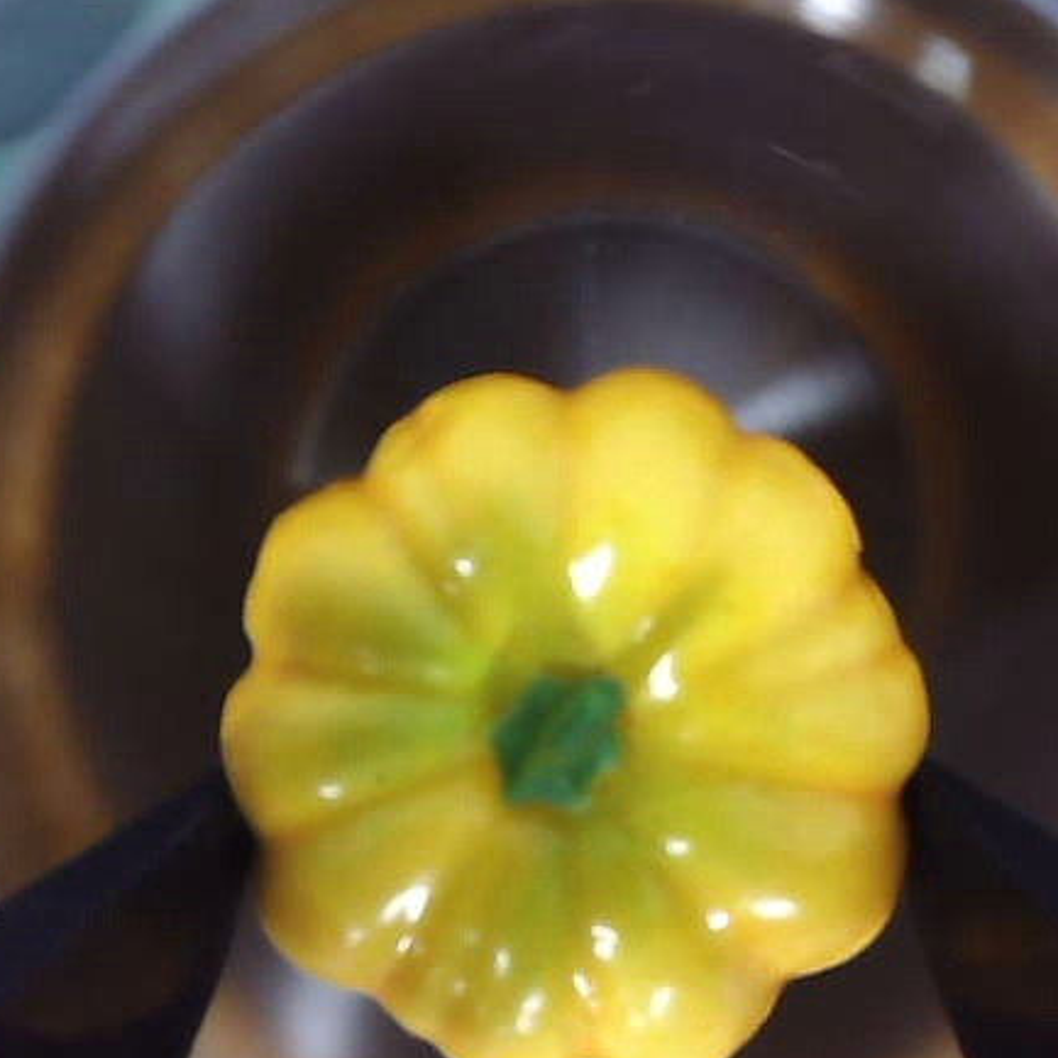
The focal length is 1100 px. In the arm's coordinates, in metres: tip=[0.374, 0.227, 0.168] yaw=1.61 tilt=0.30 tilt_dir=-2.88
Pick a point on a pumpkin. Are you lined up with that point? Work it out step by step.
Pumpkin: at (580, 724)
Going straight down, the gripper lands at: (580, 799)
Offset right in the image ≈ 0.001 m
Offset up in the image ≈ 0.015 m
Image right, in the arm's axes = (cos(yaw), sin(yaw)) = (cos(1.61), sin(1.61)) = (-0.039, 0.999)
Image up, in the arm's axes = (-sin(yaw), cos(yaw)) = (-0.999, -0.039)
Move = offset right × image right + offset up × image up = 0.001 × (-0.039, 0.999) + 0.015 × (-0.999, -0.039) = (-0.015, 0.000) m
Target = tip + move = (0.374, 0.227) + (-0.015, 0.000) = (0.359, 0.227) m
Length of the move = √((-0.015)² + 0.000²) = 0.015 m
Lined up (within 0.02 m)? 0.015 < 0.02, so yes
